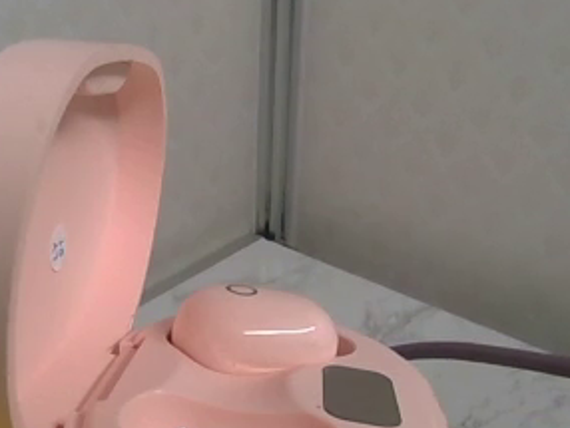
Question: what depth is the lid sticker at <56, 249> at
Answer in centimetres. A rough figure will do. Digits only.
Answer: 9

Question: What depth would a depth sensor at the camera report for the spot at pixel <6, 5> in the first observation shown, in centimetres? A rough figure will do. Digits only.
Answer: 61

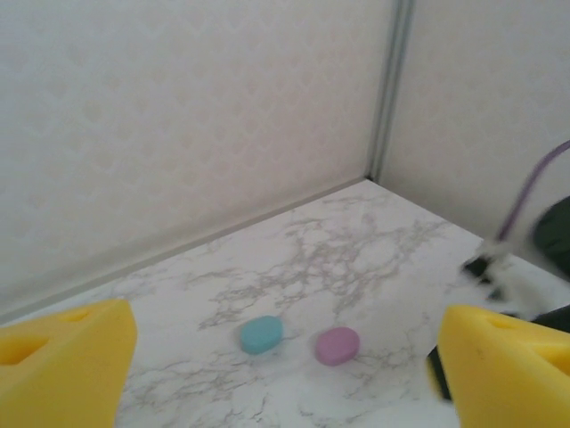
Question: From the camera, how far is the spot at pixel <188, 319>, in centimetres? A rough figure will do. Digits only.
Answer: 50

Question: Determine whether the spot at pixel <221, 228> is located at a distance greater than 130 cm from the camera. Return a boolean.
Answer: False

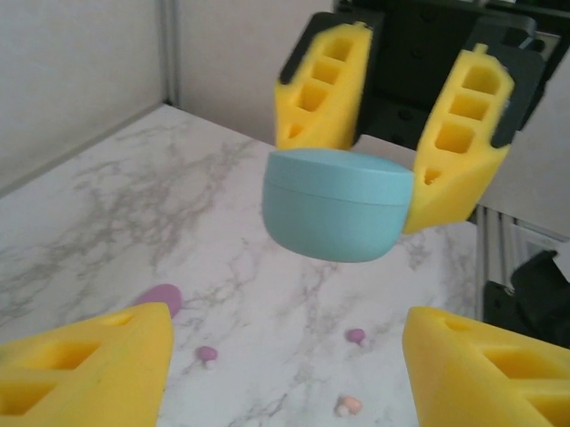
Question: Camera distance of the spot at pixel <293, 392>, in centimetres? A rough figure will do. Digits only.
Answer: 39

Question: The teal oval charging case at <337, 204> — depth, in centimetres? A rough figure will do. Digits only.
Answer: 8

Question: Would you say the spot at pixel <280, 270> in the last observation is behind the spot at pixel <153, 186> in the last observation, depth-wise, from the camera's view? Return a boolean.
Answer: False

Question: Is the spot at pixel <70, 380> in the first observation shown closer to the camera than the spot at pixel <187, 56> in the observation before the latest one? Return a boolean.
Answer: True

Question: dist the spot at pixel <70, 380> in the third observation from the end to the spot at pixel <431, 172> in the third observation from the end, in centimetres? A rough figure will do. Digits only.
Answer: 81

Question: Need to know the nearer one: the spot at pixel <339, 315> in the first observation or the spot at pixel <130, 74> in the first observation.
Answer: spot at pixel <130, 74> in the first observation

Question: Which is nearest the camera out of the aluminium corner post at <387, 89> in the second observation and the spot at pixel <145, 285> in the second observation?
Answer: spot at pixel <145, 285> in the second observation

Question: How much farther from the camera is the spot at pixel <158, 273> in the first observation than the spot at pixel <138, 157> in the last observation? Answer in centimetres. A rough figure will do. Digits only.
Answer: 21

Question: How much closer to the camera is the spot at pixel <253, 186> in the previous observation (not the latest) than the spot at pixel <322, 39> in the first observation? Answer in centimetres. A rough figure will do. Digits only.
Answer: 18

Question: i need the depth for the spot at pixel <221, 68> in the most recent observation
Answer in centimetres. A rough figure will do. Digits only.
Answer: 77

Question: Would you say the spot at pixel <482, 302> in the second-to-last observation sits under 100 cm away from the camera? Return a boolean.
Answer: True

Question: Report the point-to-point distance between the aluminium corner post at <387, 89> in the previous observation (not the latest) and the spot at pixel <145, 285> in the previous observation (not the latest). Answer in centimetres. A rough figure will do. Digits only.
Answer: 67

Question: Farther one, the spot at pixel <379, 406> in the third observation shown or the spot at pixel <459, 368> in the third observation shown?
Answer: spot at pixel <379, 406> in the third observation shown

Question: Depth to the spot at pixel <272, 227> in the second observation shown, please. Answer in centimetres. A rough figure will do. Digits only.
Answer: 70

